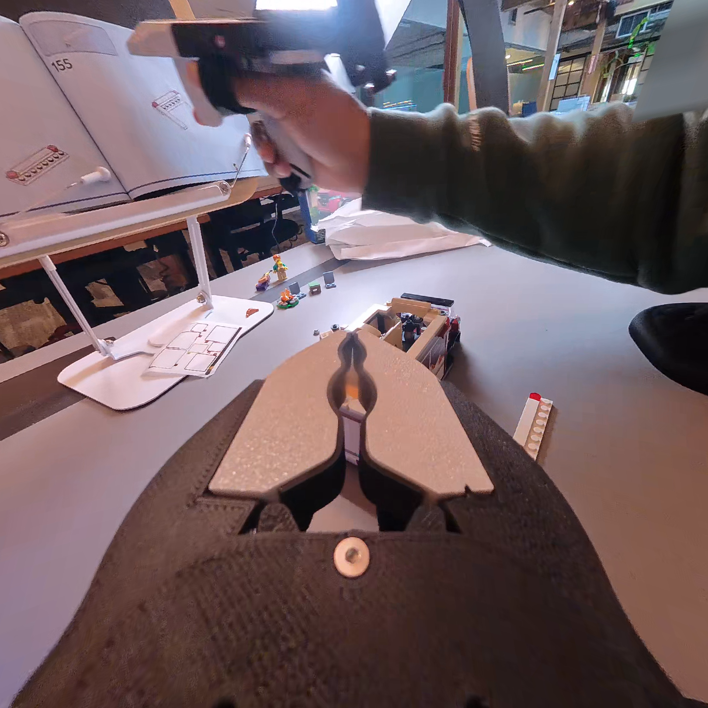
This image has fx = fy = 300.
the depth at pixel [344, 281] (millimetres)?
482 mm

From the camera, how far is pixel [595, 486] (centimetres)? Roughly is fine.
18 cm

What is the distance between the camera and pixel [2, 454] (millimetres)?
258 mm

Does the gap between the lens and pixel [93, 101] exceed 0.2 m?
Yes

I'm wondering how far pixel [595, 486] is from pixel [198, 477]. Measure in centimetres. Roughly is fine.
22 cm

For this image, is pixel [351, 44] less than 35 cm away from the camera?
Yes

